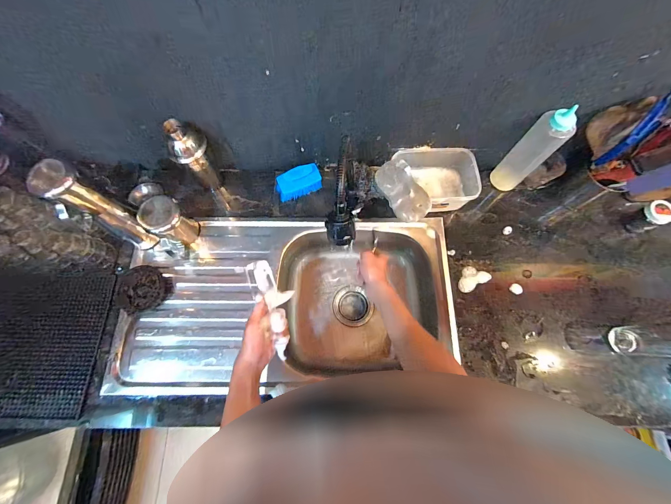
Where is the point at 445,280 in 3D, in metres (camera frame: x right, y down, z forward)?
(0.258, 0.066, 0.661)

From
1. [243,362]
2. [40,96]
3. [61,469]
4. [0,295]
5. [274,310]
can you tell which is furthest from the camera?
[61,469]

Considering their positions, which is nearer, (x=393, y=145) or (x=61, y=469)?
(x=393, y=145)

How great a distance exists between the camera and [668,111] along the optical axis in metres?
0.54

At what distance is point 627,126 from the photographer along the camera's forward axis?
20.60 inches

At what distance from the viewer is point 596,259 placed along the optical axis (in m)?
0.69

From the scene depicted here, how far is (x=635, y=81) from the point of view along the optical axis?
513mm

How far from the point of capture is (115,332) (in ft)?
2.01

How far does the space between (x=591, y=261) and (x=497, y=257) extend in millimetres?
233

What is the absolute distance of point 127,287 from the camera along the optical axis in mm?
632

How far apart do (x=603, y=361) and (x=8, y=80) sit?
1.34 m

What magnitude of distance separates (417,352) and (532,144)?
52.3 centimetres

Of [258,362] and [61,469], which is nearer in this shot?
[258,362]

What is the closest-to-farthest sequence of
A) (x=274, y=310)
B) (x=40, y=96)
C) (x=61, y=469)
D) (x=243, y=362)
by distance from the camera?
(x=243, y=362)
(x=274, y=310)
(x=40, y=96)
(x=61, y=469)

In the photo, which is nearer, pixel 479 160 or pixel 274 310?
pixel 274 310

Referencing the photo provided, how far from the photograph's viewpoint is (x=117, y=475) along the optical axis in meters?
1.15

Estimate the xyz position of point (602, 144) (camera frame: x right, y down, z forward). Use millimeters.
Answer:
(541, -218, 575)

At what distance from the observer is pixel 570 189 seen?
0.71m

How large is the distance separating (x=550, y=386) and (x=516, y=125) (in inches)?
22.21

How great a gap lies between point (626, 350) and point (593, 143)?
0.45 m

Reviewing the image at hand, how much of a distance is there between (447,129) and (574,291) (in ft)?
1.56

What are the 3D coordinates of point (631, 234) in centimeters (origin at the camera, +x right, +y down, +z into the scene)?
(72.6, -4.3, 69.5)

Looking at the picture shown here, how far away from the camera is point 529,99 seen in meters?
0.57
